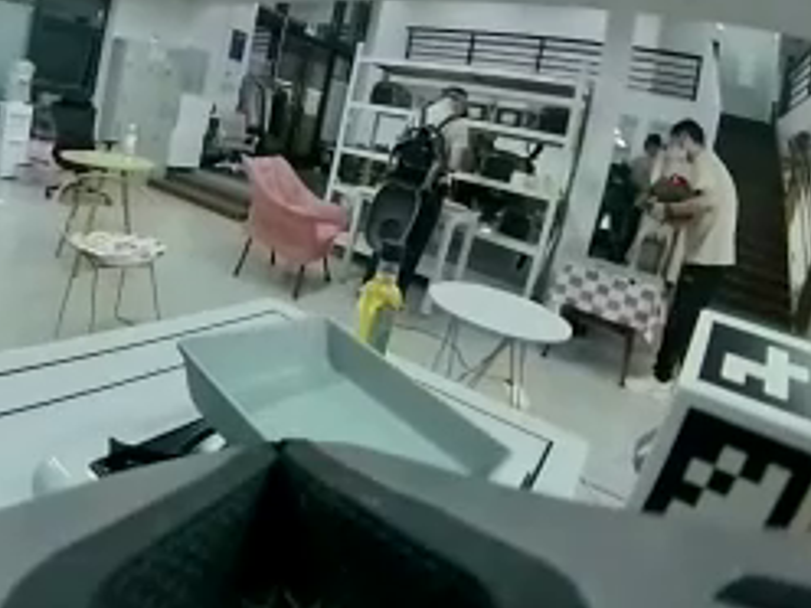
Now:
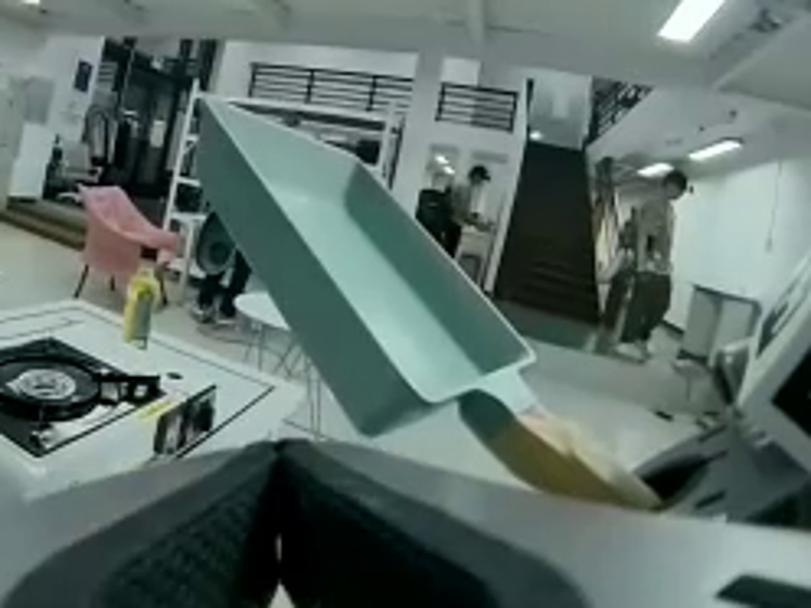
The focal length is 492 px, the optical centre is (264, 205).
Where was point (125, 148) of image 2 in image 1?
[281, 117]
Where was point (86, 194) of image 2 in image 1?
[249, 165]
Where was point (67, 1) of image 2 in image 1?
out of view
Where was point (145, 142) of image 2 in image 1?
[299, 111]
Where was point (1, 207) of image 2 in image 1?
[160, 176]
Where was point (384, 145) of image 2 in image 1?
[573, 113]
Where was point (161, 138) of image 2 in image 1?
[315, 107]
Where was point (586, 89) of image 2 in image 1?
[775, 52]
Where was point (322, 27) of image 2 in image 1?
out of view
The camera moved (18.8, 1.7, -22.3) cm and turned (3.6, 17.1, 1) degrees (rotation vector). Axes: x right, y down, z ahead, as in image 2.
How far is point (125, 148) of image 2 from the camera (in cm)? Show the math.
Match in image 1: (281, 117)
Lens distortion: small
With the camera's turn undone = (281, 117) rotated by (-3.6, -17.1, -1) degrees = (130, 147)
Disparity in x = 130 - 125 = 5 px, too small to triangulate
Depth ≈ 522.9 cm
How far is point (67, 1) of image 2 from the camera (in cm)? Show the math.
Match in image 1: out of view, so can't triangulate
Depth ≈ 451.0 cm
